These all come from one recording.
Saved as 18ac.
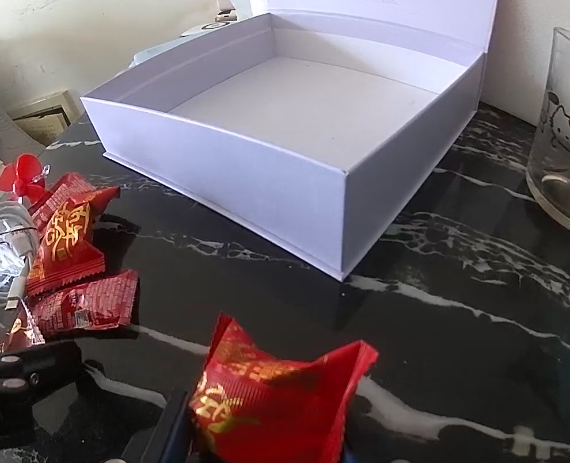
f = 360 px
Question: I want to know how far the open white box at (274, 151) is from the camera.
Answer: 13.4 centimeters from the camera.

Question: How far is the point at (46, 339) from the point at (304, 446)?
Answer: Around 14.5 centimeters.

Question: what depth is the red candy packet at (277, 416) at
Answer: The red candy packet at (277, 416) sits about 8.7 centimeters away.

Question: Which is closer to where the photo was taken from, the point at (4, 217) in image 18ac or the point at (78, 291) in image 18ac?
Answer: The closer one is the point at (78, 291) in image 18ac.

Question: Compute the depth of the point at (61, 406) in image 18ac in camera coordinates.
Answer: Roughly 12.5 centimeters.

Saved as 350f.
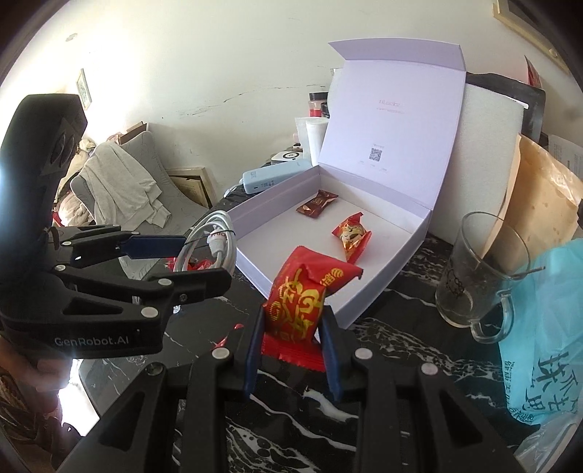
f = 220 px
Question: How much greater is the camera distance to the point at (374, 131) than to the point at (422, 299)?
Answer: Something like 5.7 centimeters.

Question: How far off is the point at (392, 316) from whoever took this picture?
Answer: The camera is 23.0 centimeters from the point at (392, 316).

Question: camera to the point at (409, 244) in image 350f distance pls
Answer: Somewhere near 24.0 centimeters.

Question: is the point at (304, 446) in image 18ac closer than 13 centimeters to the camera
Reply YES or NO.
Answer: YES

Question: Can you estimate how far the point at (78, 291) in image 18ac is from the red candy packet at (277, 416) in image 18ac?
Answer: They're about 12.8 centimeters apart.

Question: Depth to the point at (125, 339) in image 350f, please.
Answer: Somewhere near 6.5 centimeters.

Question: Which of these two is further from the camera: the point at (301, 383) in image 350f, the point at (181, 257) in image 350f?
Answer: The point at (301, 383) in image 350f lies farther out.

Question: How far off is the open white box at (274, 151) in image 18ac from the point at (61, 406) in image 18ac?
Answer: That's roughly 14.6 centimeters.

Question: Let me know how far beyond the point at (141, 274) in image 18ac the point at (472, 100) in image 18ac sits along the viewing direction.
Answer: The point at (472, 100) in image 18ac sits 6.1 centimeters further back.

